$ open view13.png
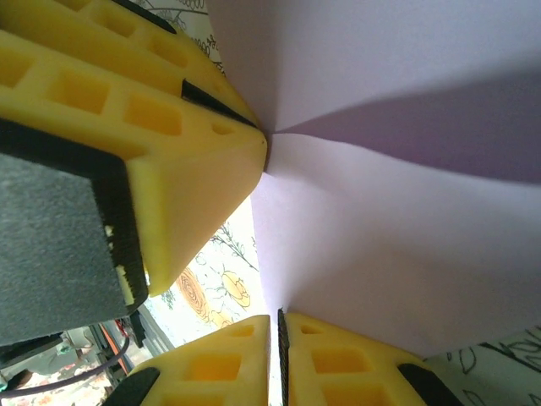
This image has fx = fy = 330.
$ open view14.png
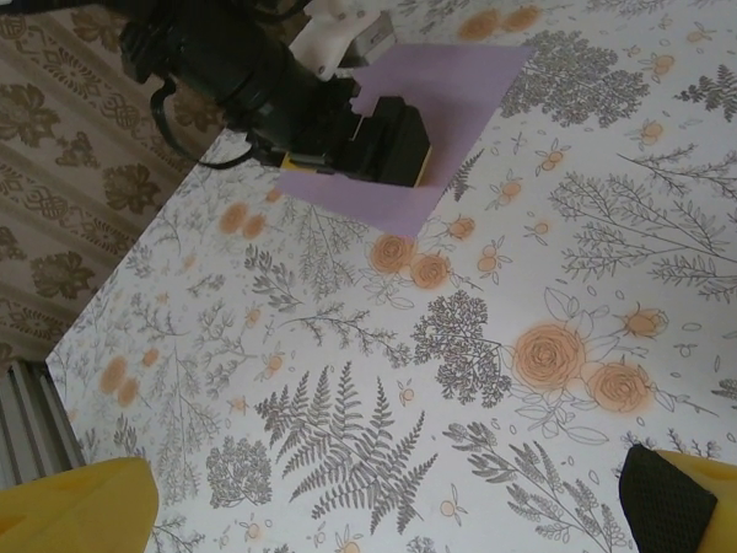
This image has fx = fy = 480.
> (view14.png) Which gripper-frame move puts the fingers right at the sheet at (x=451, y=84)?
Right: 59 mm, up: 59 mm and forward: 393 mm.
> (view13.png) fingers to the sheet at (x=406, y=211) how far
53 mm.
